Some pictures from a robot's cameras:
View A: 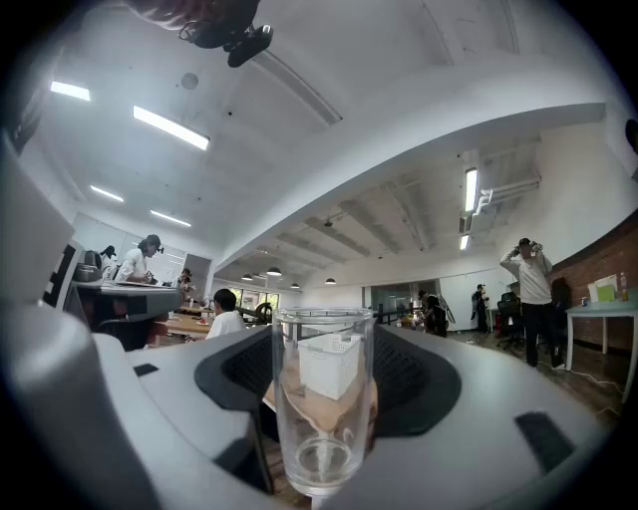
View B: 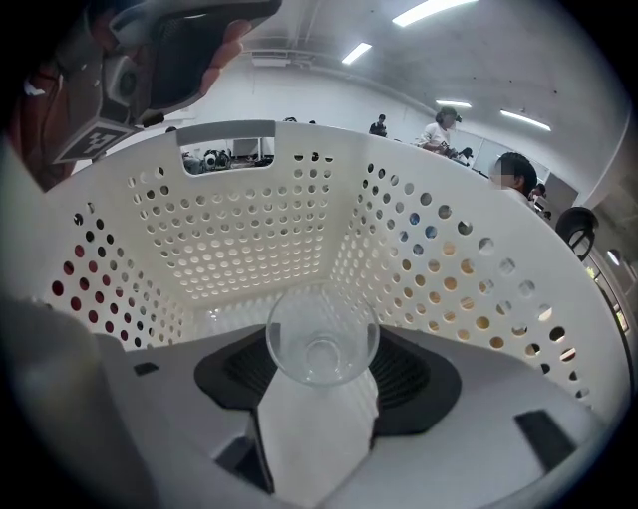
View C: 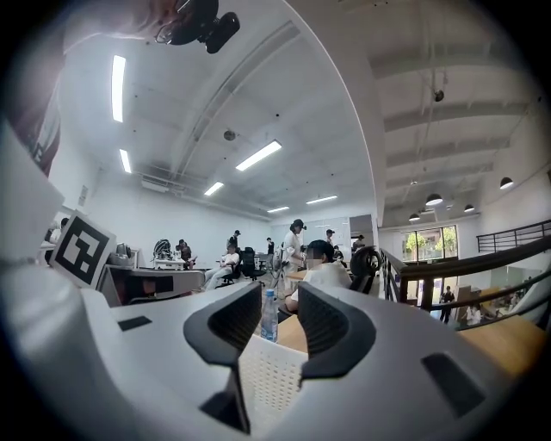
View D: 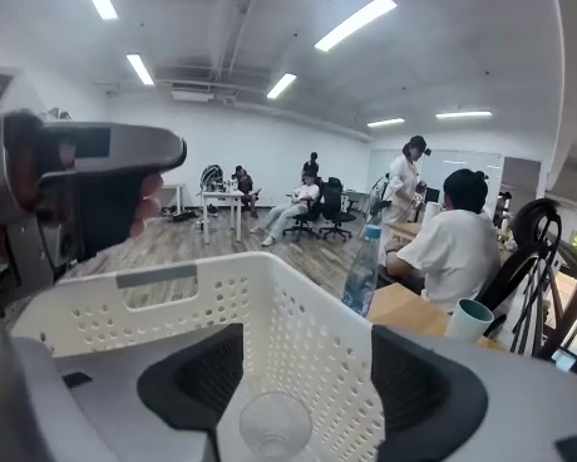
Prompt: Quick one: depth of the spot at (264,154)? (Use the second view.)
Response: Maybe 3.9 meters.

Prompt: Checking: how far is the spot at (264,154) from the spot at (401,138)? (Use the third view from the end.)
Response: 4.8 meters

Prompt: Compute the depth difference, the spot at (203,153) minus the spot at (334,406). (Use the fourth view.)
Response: 4.5 meters more distance.

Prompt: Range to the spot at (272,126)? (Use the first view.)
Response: Around 1.9 meters.

